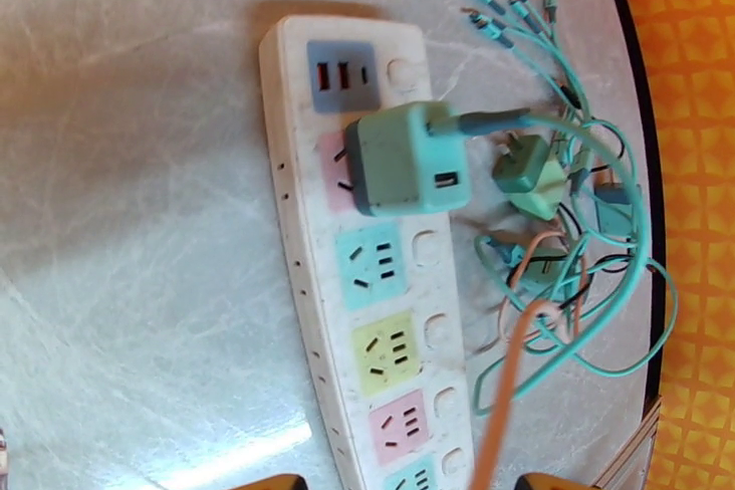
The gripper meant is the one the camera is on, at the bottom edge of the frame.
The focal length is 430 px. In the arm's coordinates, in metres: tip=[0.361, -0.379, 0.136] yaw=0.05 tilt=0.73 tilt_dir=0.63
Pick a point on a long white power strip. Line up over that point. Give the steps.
Long white power strip: at (375, 286)
Spot straight below the gripper: (251, 360)
Offset right in the image ~ 0.048 m
Offset up in the image ~ 0.035 m
Image right, in the arm's axes = (cos(yaw), sin(yaw)) = (cos(0.05), sin(0.05)) = (0.999, 0.050)
Image up, in the arm's axes = (-sin(yaw), cos(yaw)) = (-0.050, 0.999)
Move = offset right * image right + offset up * image up = 0.048 * (0.999, 0.050) + 0.035 * (-0.050, 0.999) = (0.046, 0.037) m
New position = tip + move = (0.361, -0.379) + (0.046, 0.037) = (0.407, -0.342) m
Length of the move = sqrt(0.046**2 + 0.037**2) = 0.059 m
Lined up to begin with (within 0.02 m)? 0.059 >= 0.02, so no
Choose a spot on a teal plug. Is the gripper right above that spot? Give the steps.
Teal plug: at (408, 168)
Spot straight below the gripper: (251, 360)
Offset right in the image ~ 0.035 m
Offset up in the image ~ 0.080 m
Image right, in the arm's axes = (cos(yaw), sin(yaw)) = (cos(0.05), sin(0.05)) = (0.999, 0.050)
Image up, in the arm's axes = (-sin(yaw), cos(yaw)) = (-0.050, 0.999)
Move = offset right * image right + offset up * image up = 0.035 * (0.999, 0.050) + 0.080 * (-0.050, 0.999) = (0.031, 0.082) m
New position = tip + move = (0.361, -0.379) + (0.031, 0.082) = (0.392, -0.297) m
Length of the move = sqrt(0.031**2 + 0.082**2) = 0.088 m
Lined up (within 0.02 m)? 0.088 >= 0.02, so no
